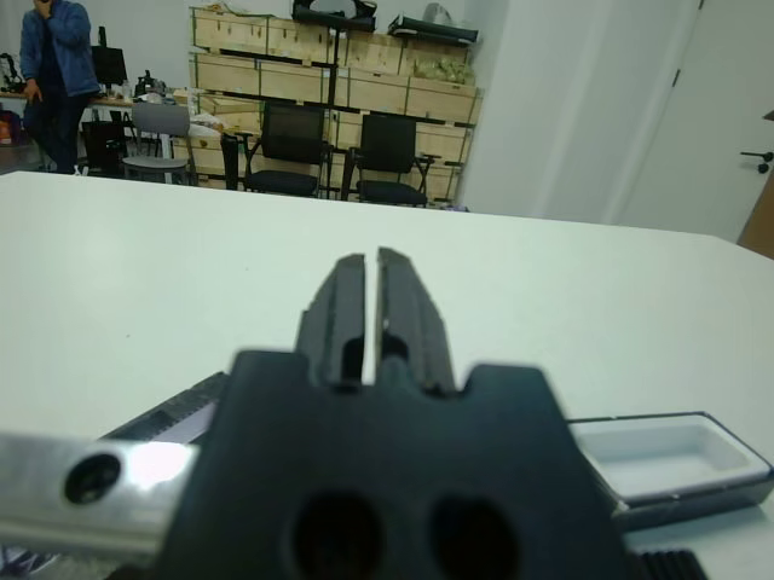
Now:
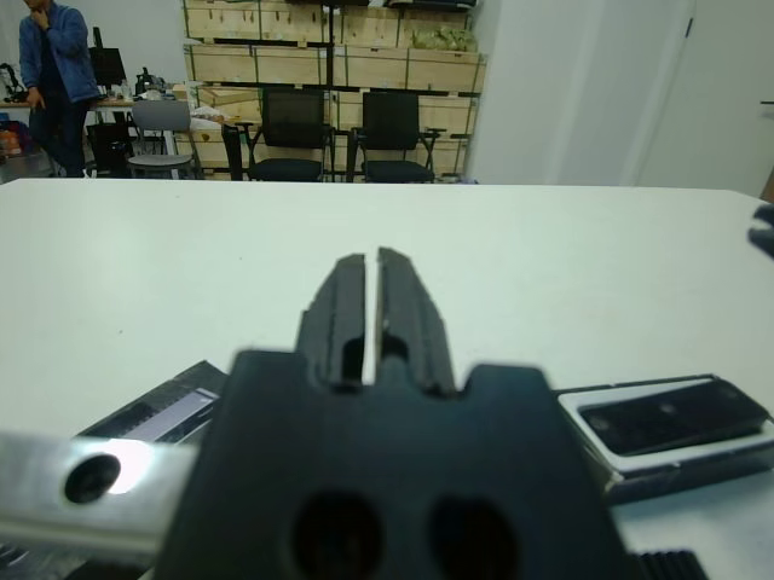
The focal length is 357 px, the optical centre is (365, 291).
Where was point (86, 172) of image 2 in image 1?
[77, 168]
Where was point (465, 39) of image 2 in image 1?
[463, 72]
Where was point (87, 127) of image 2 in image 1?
[83, 123]
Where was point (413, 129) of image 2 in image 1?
[408, 154]
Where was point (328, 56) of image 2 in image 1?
[331, 76]
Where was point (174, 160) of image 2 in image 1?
[169, 163]
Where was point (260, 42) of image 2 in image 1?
[265, 57]
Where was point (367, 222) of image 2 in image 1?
[369, 242]
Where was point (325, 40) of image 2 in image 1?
[330, 61]
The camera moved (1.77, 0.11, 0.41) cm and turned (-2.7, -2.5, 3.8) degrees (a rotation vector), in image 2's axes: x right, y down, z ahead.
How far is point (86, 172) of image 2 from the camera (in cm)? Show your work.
Match in image 1: (77, 168)
Lens distortion: small
Without the rotation = (77, 168) rotated by (2.7, 2.5, -3.8) degrees = (90, 172)
Shift in x = 90 - 86 = 4 px, too small to triangulate
Estimated depth ≈ 276.6 cm
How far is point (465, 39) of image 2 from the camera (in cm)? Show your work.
Match in image 1: (463, 72)
Lens distortion: small
Without the rotation = (463, 72) rotated by (2.7, 2.5, -3.8) degrees = (467, 38)
Shift in x = 467 - 465 = 2 px, too small to triangulate
Estimated depth ≈ 234.5 cm
